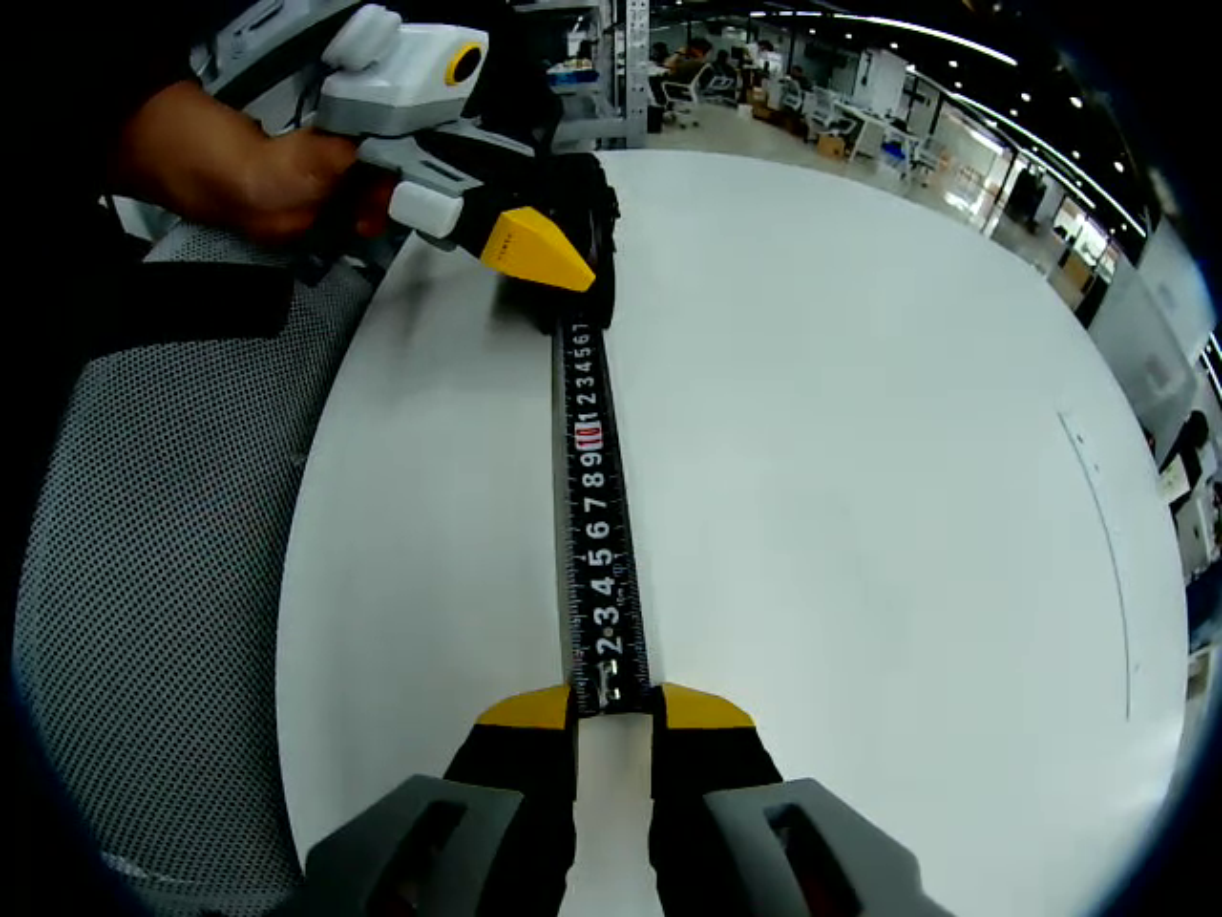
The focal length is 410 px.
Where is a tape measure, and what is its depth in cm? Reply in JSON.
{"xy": [608, 677], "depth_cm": 10.8}
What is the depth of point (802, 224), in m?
0.27
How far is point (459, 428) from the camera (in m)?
0.18
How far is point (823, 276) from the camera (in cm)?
23.3
